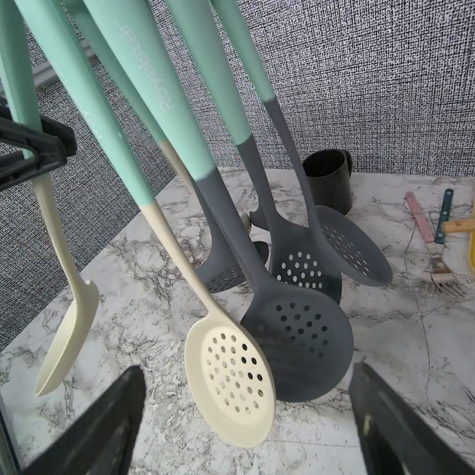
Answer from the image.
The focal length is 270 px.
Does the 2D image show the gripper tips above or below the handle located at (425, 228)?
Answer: Below.
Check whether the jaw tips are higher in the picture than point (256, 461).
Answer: Yes.
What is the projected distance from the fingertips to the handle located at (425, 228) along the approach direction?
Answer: 32.1 cm.
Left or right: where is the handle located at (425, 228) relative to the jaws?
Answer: Right.
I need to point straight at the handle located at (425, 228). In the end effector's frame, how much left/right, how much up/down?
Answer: Right 28.0 cm, down 9.9 cm.
